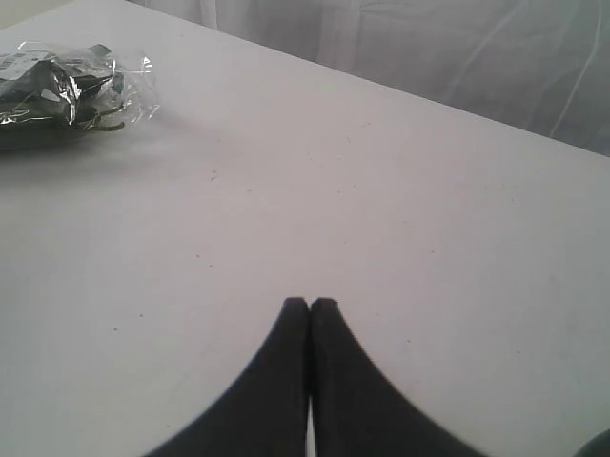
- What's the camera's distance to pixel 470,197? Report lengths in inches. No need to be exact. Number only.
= 20
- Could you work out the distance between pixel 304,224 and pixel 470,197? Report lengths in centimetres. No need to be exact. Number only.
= 19
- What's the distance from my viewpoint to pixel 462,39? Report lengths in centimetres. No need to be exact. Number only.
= 67
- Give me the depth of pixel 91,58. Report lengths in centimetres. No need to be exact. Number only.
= 54
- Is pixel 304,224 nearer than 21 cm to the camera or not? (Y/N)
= N
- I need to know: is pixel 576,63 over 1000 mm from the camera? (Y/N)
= N
